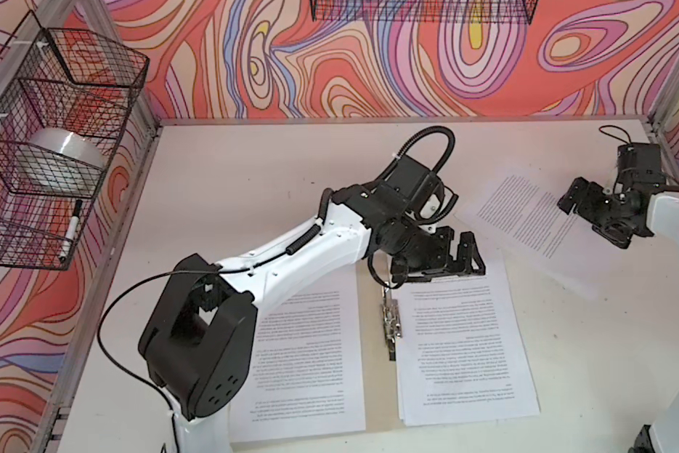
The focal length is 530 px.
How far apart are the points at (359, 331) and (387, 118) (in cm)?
54.6
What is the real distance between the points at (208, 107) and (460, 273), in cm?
77.5
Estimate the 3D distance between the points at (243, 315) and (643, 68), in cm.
107.8
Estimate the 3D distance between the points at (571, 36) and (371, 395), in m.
0.814
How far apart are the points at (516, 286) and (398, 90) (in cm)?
51.6
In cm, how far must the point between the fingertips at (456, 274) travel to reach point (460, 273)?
10.0
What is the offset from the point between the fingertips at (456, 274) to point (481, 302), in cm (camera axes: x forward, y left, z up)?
10.1, -5.9, -6.9
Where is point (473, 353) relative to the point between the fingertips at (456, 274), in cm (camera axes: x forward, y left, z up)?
5.0, -3.6, -14.1
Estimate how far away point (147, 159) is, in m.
1.220
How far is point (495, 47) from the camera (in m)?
1.147
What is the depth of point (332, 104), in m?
1.242
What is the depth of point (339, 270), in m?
0.598
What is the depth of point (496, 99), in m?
1.239
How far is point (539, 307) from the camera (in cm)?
94.3
